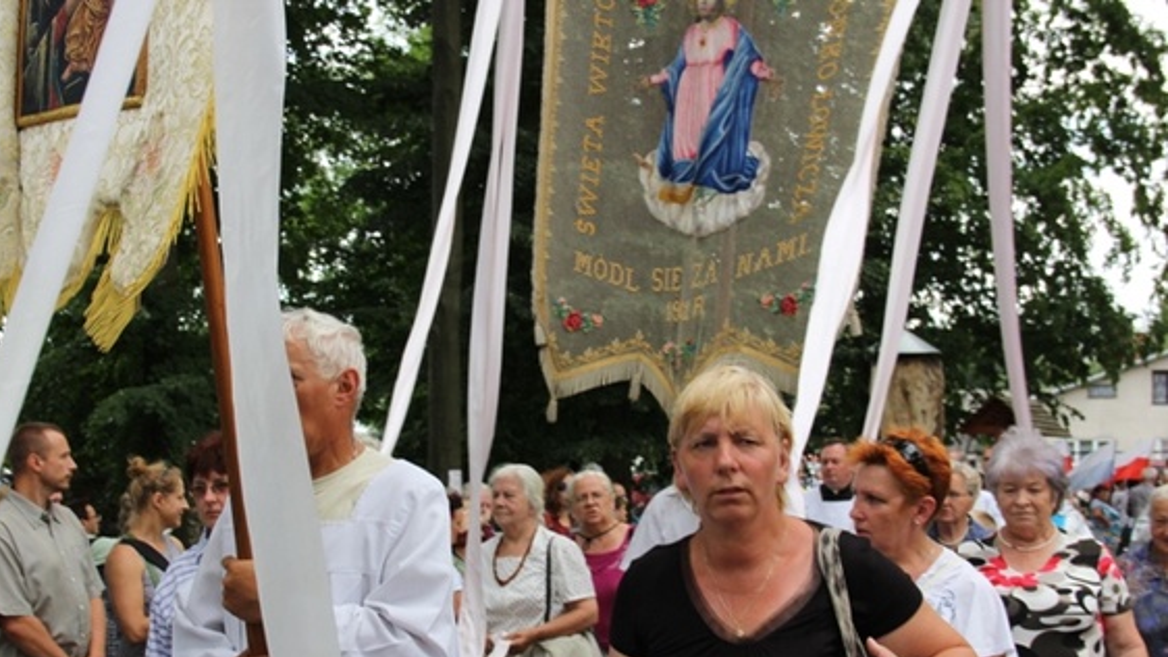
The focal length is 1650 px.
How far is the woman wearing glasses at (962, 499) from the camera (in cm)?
711.3
